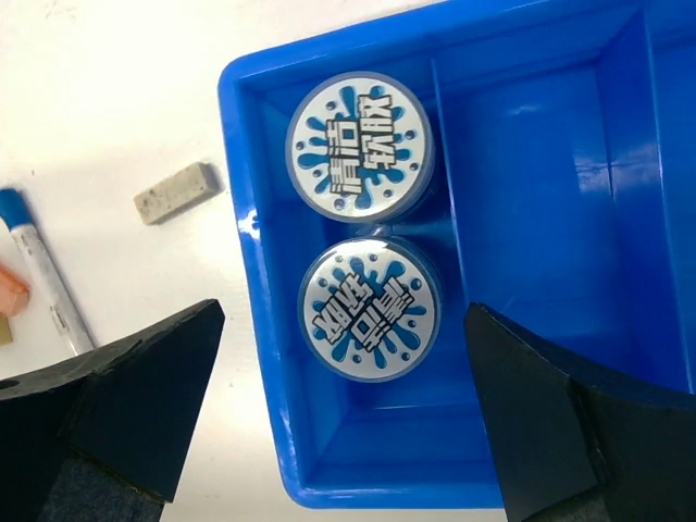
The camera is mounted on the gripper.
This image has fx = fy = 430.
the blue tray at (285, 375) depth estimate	18.7 cm
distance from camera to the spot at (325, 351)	18.9 cm
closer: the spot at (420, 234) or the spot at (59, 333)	The spot at (420, 234)
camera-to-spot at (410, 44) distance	16.7 cm
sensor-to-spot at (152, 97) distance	28.2 cm
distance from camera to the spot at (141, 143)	28.7 cm
